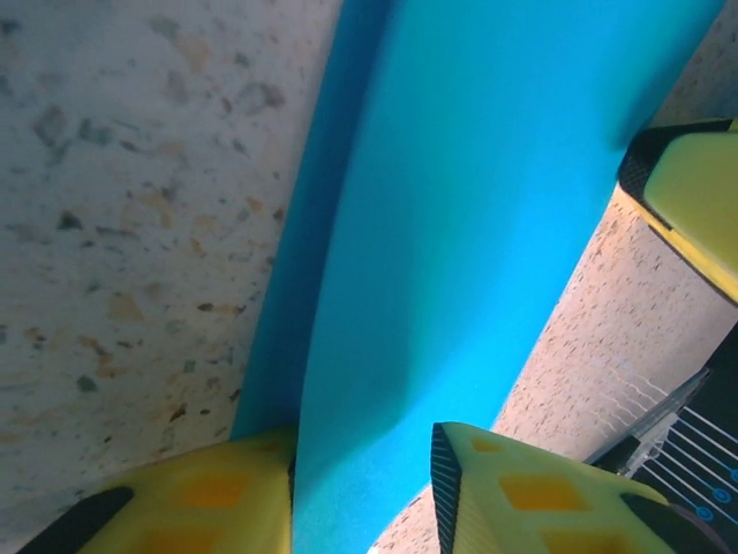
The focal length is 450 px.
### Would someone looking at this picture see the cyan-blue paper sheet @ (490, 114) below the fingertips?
Nope.

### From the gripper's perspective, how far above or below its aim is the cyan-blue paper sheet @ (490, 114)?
Up 0.063 meters.

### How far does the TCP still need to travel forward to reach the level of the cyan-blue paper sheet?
0.012 meters.

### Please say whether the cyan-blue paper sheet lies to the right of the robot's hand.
Yep.

